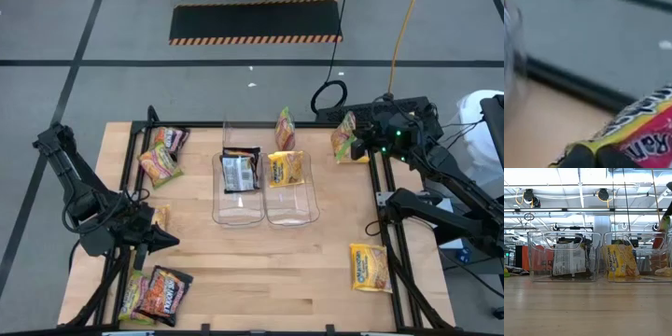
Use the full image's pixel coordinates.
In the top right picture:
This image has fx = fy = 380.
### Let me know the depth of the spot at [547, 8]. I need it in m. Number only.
1.85

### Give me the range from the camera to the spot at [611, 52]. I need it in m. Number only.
1.64

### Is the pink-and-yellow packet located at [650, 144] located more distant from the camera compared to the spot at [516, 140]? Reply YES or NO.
NO

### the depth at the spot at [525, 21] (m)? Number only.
1.80

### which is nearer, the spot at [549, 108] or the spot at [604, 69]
spot at [549, 108]

